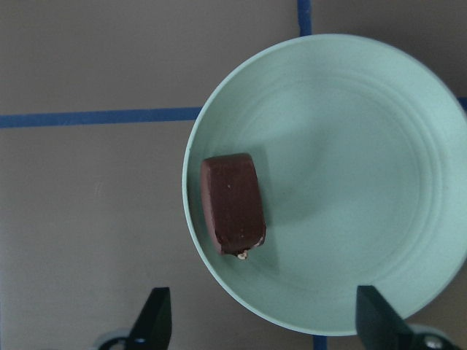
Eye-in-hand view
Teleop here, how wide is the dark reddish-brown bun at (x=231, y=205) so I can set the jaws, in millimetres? 37 mm
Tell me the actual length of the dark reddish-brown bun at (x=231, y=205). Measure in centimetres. 6.7 cm
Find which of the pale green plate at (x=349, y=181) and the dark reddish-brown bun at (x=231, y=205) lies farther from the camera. the pale green plate
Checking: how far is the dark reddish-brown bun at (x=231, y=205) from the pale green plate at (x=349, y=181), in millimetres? 95 mm
